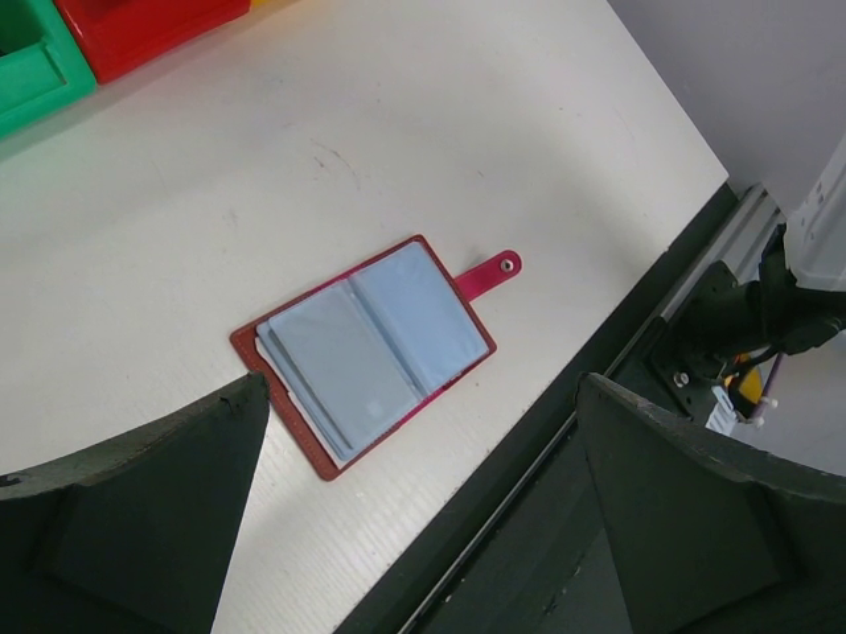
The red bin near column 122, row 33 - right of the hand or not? No
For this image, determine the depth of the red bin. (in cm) I'd say 27.6 cm.
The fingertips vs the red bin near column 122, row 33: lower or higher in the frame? In the frame, the fingertips appear lower than the red bin near column 122, row 33.
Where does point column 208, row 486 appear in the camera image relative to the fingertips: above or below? Point column 208, row 486 appears below the fingertips in the camera image.
